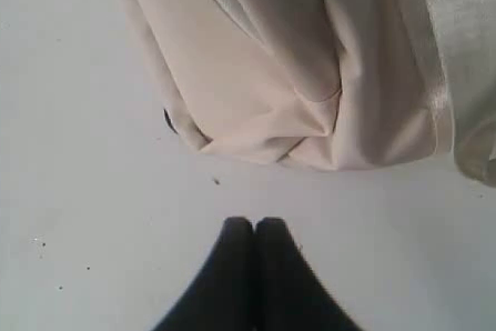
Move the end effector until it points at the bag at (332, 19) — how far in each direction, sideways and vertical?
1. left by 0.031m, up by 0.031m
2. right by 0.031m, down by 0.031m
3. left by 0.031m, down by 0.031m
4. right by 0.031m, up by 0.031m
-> 4
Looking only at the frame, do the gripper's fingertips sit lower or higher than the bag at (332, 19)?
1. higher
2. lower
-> 2
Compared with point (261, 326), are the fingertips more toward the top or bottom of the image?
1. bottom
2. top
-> 2
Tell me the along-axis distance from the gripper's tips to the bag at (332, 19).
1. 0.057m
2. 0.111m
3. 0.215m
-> 2
